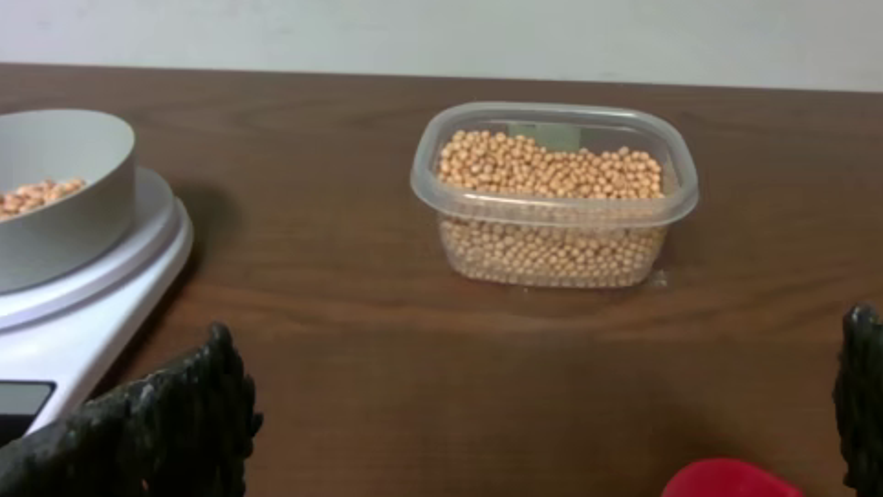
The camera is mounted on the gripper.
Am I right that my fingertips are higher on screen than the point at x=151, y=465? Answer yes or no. yes
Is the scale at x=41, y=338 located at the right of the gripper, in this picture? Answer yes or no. no
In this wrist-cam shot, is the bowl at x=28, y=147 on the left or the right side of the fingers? left
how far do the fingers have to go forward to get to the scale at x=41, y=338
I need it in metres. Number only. 0.145
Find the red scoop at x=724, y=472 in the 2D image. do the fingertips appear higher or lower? higher
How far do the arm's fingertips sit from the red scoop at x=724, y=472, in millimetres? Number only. 165
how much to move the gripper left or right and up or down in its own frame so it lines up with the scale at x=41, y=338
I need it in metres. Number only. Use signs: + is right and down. -0.229, 0.113
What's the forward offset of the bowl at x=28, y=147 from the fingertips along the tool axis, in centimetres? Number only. 23.6
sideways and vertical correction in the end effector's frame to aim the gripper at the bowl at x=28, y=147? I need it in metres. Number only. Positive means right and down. -0.286, 0.054
